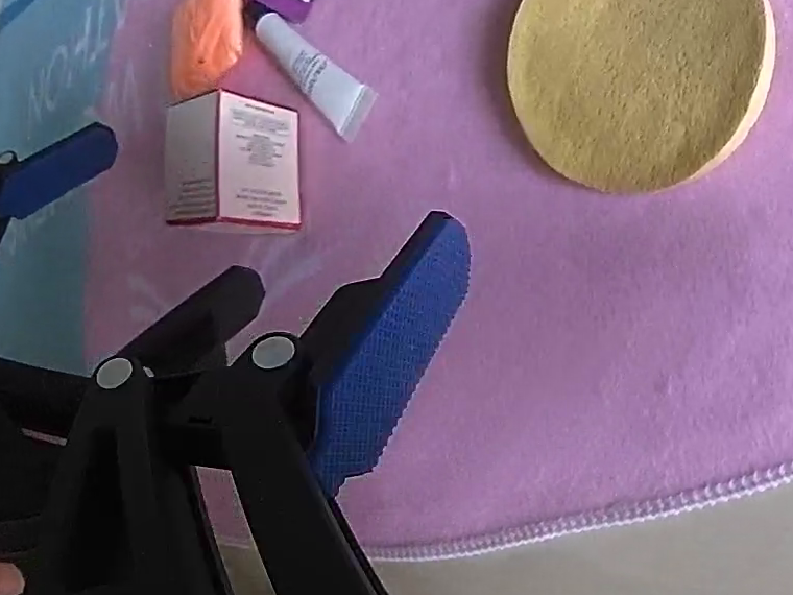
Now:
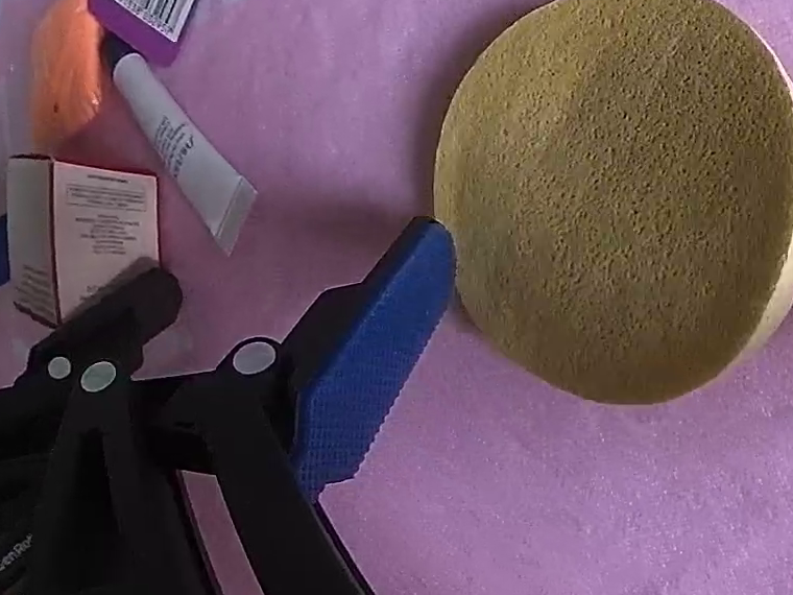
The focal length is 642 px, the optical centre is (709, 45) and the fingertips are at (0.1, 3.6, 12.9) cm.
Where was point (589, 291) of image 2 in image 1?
[632, 111]
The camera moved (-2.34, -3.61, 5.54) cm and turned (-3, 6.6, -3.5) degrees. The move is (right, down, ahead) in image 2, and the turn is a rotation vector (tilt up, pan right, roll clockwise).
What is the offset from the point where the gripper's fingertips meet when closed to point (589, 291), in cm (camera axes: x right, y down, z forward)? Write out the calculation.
Same point in image 1: (632, 111)
Lens distortion: large, but it has little effect on this depth
Corrected for the turn = (632, 111) rotated by (3, -6.6, 3.5) degrees = (553, 71)
Shift in y = 71 − 291 = -220 px
Pixels from centre = 71 − 45 = 26 px
Depth = (focal length × move down − pixels from centre × move ahead) / shift = (642 × (-3.61) − 26 × 5.54) / (-220) = (-2317.62 − 144.04) / (-220) = -2461.66 / (-220) = 11.2 cm
Right of the camera ≈ -2.2 cm
Down from the camera ≈ 4.6 cm
Offset = (right, down, depth) − fingertips = (-2.2, 4.6, 11.2) − (0.1, 3.6, 12.9) = (-2.3, 1.0, -1.7) cm
Between the fingers? maybe
